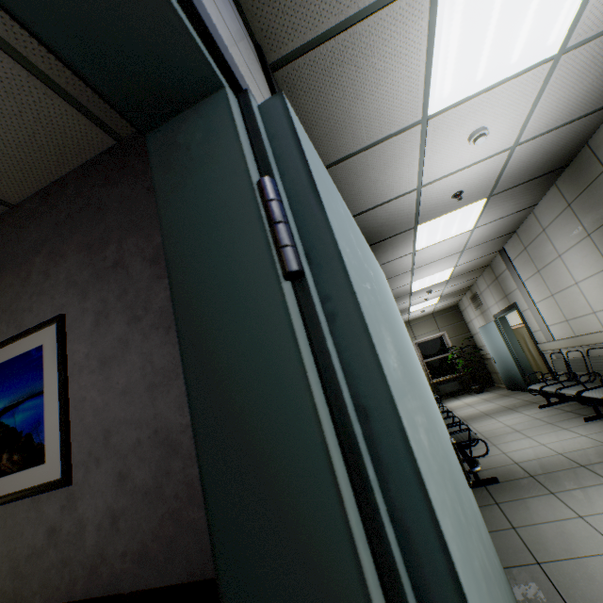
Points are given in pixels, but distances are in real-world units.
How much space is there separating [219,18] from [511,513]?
396cm

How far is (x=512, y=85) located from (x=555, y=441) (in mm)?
4408

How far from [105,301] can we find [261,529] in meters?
1.66

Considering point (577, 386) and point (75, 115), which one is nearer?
point (75, 115)

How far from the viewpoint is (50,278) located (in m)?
1.85

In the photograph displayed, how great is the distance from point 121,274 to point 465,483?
197cm

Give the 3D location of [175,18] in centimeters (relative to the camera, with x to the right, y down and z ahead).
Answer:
(-20, -45, 48)

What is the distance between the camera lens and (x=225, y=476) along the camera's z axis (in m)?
0.43

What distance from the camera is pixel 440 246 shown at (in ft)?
17.6

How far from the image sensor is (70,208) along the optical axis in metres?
1.94

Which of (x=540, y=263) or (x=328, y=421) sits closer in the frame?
(x=328, y=421)

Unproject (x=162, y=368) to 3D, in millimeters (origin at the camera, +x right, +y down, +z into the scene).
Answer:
(-668, 324, 1450)

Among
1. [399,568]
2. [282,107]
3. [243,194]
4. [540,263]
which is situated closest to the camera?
[399,568]

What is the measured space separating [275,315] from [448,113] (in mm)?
2860

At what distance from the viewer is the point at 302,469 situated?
0.40 m

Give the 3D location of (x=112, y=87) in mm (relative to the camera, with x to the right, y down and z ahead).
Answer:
(-338, -384, 540)

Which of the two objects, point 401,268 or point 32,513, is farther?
point 401,268

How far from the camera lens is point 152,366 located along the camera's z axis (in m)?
1.47

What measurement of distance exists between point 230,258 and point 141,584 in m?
1.56

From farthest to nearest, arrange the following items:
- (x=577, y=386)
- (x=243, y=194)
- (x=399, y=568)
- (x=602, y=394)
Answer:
(x=577, y=386), (x=602, y=394), (x=243, y=194), (x=399, y=568)

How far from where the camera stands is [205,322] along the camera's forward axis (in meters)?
0.49

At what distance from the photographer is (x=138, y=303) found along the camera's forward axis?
1.59 meters

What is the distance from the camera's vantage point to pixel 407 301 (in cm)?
888
